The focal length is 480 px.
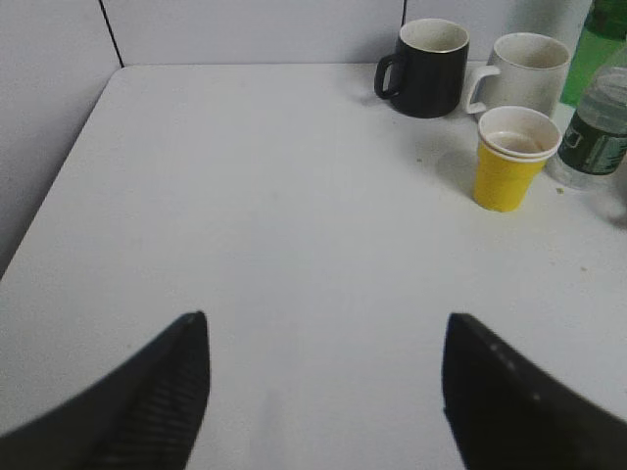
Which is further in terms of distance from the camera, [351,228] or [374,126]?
[374,126]

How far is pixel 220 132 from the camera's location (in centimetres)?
57.6

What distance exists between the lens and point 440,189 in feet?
1.671

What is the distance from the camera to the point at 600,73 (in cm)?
44.5

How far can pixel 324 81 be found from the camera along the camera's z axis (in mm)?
655

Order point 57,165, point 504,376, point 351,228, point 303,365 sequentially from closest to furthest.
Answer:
point 504,376 < point 303,365 < point 351,228 < point 57,165

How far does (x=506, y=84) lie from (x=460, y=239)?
195mm

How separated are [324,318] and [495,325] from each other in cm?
13.9

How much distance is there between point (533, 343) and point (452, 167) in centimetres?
21.5

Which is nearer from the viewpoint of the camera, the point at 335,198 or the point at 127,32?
the point at 335,198

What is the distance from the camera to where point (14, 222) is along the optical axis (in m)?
0.519

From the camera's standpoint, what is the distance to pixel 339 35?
2.168ft

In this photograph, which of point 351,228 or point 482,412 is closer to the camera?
point 482,412

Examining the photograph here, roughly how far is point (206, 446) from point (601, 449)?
31.3 centimetres

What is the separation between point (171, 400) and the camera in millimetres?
92

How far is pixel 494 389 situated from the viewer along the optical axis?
0.298 ft

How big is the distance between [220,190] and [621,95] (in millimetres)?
387

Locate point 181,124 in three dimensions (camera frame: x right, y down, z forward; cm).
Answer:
(-16.0, -11.4, 58.7)

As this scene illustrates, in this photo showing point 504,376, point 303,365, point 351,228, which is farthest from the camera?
point 351,228

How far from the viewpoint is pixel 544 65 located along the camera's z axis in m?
0.561

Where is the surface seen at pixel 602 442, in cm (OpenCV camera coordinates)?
(4.0, 3.1, 6.8)

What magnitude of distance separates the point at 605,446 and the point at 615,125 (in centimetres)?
46.3

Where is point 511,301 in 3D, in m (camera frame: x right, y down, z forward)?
(0.169, 0.070, 0.412)
